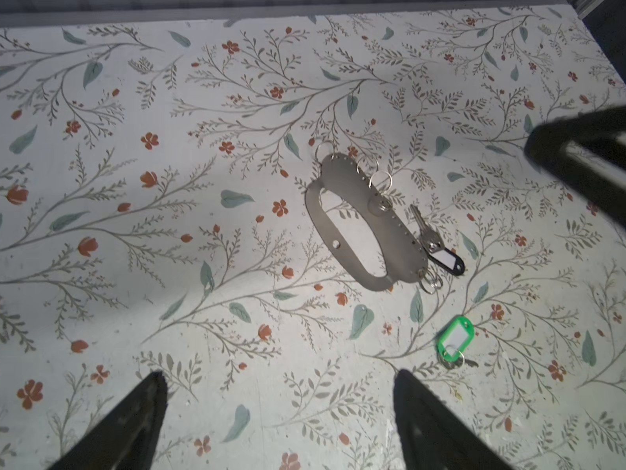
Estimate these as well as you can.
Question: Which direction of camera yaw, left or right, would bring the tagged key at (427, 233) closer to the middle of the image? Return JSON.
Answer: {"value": "right"}

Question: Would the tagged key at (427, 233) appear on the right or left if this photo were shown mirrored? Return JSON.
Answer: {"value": "left"}

